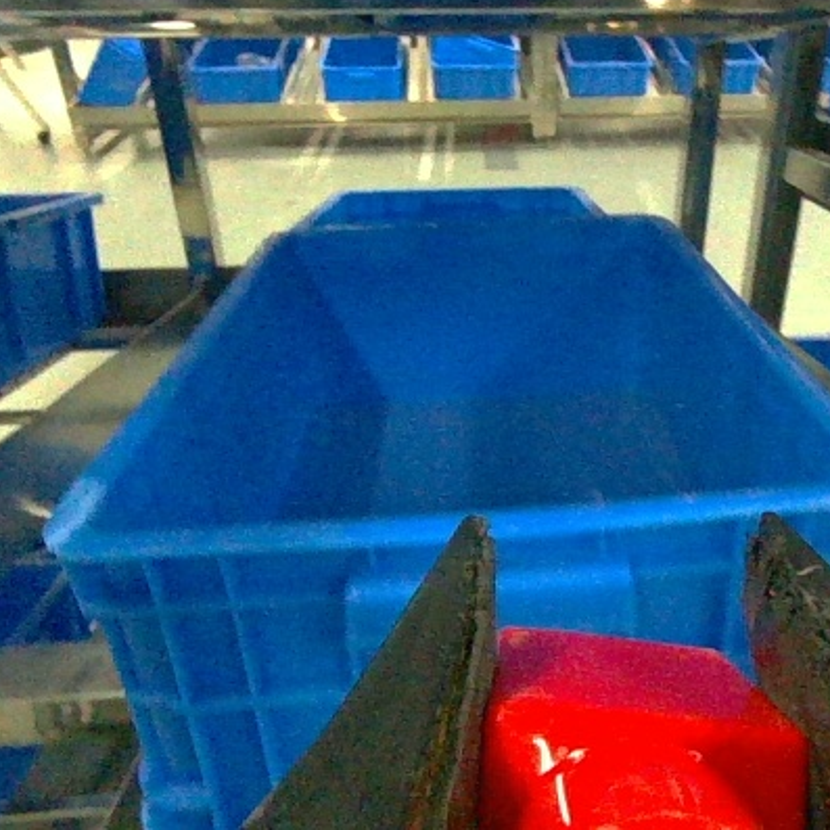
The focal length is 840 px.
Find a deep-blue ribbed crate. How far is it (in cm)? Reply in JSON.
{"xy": [490, 433], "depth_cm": 70.5}
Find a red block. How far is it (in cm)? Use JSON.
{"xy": [644, 743], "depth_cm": 7.4}
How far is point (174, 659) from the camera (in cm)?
31.2
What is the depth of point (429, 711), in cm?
6.8
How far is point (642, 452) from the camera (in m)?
0.674
